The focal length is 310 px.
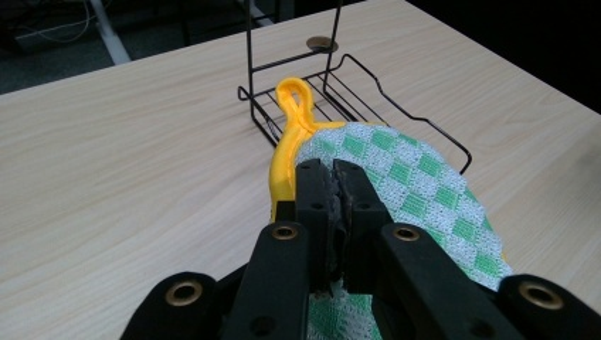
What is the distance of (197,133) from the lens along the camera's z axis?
339 mm

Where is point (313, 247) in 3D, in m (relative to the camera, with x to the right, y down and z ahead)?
(0.004, 0.020, 0.081)

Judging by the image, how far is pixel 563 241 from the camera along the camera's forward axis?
30.1 centimetres

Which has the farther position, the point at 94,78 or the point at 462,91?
the point at 462,91

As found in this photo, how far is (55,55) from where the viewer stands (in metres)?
1.35

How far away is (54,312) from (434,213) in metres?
0.27

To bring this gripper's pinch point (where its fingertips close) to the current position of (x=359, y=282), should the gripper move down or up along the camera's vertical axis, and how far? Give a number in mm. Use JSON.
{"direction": "down", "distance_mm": 23}

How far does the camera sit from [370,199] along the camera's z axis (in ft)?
0.28

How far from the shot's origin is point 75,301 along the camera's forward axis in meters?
0.23

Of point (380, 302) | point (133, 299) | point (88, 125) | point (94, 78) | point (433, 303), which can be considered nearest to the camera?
point (433, 303)

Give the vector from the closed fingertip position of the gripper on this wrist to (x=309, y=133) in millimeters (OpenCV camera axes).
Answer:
(-5, -26, 44)

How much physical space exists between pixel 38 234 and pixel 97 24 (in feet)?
5.27

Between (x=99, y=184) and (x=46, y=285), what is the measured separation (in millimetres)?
93

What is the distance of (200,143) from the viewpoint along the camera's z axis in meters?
0.33

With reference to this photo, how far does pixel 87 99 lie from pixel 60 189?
125 millimetres

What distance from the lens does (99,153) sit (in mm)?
311

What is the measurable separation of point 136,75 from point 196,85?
7.8 cm

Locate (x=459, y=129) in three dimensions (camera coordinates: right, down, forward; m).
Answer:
(0.200, -0.051, 0.384)

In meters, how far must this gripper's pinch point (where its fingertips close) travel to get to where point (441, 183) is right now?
0.06

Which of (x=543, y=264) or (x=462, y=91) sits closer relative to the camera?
(x=543, y=264)

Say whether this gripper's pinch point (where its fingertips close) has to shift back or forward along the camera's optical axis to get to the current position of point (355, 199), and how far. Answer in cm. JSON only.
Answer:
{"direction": "back", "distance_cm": 2.7}

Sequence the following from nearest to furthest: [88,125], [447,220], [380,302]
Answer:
[380,302] → [447,220] → [88,125]

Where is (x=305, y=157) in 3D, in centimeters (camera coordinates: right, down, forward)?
(0.2, -0.6, 14.1)

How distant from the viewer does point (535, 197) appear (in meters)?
0.33

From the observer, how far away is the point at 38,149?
30.7 cm

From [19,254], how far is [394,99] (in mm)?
419

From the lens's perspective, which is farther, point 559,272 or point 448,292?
point 559,272
